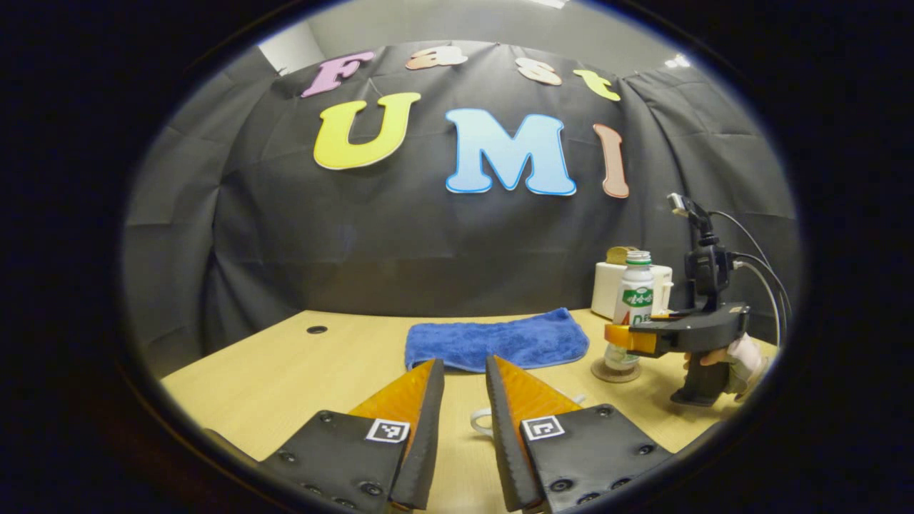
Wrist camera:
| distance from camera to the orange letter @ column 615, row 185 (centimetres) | 64.4 |
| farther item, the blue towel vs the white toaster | white toaster |
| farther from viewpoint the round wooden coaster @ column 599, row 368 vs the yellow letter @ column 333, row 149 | yellow letter |
